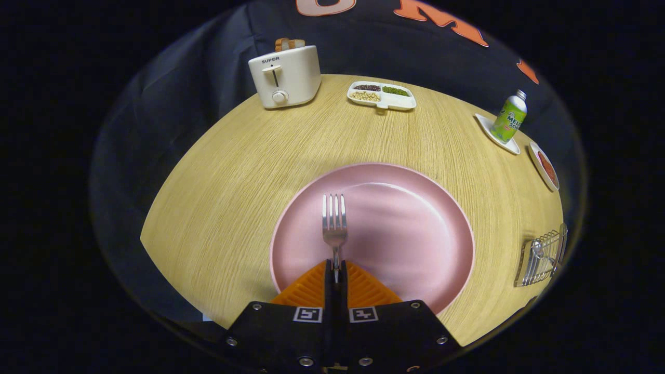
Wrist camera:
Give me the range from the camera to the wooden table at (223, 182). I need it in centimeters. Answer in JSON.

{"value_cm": 22.7}

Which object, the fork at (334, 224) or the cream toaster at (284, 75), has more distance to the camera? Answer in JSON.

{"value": "cream toaster"}

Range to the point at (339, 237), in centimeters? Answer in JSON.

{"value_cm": 16.6}

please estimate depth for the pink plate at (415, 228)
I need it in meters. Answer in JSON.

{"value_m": 0.172}

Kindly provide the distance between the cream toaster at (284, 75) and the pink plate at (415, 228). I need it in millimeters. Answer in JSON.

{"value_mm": 356}

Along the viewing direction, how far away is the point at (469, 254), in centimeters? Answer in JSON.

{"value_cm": 13.0}

